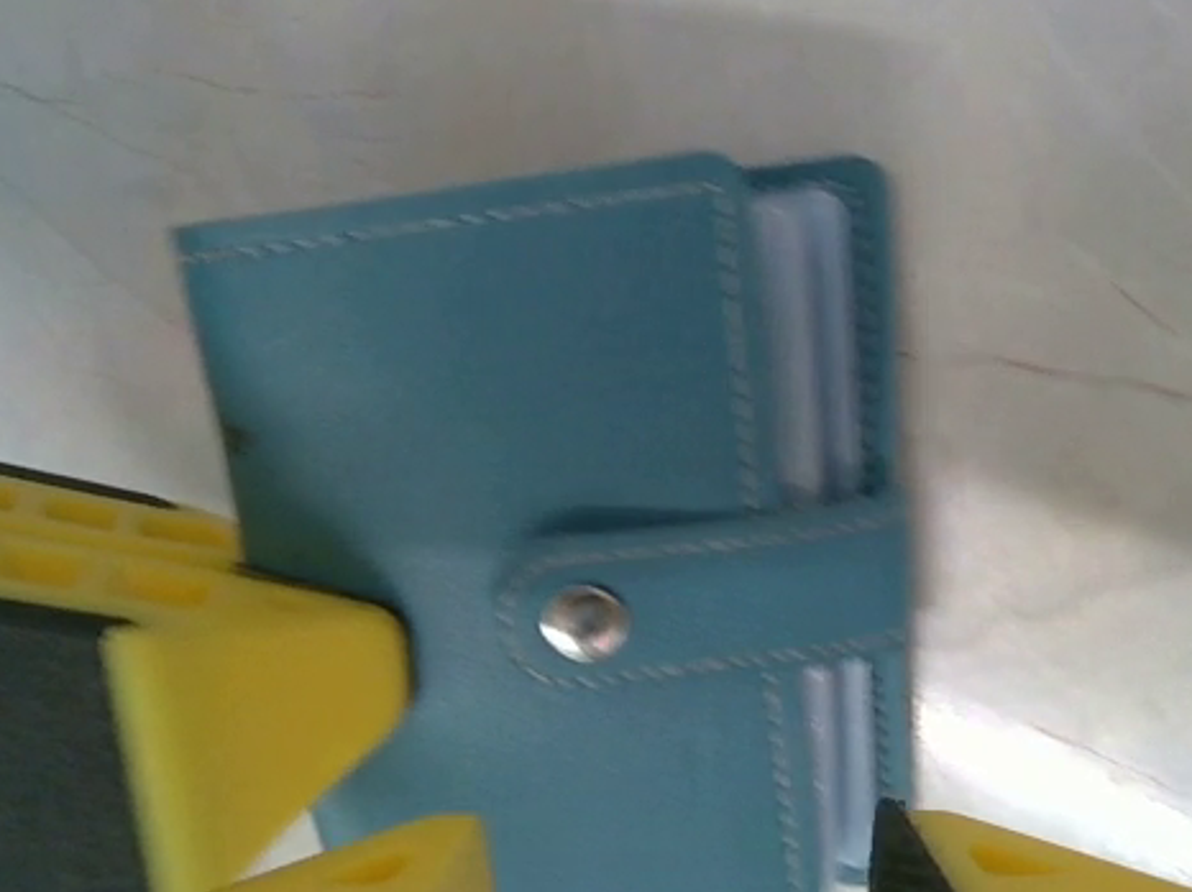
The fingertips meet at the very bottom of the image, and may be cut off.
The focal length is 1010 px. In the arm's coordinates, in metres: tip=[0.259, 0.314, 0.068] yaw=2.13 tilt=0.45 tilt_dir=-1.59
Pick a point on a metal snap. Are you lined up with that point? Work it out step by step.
Metal snap: pixel (584, 622)
Where the gripper would land: (800, 695)
Gap right in the image: about -0.024 m
Gap up in the image: about 0.012 m
Image right, in the arm's axes = (cos(yaw), sin(yaw)) = (cos(2.13), sin(2.13)) = (-0.531, 0.848)
Image up, in the arm's axes = (-sin(yaw), cos(yaw)) = (-0.848, -0.531)
Move = gap right * image right + gap up * image up = -0.024 * (-0.531, 0.848) + 0.012 * (-0.848, -0.531) = (0.003, -0.027) m
Goal = tip + move = (0.259, 0.314) + (0.003, -0.027) = (0.262, 0.287) m
Distance to move = sqrt(0.003^2 + (-0.027)^2) = 0.027 m
Lined up (within 0.02 m)? 0.027 >= 0.02, so no
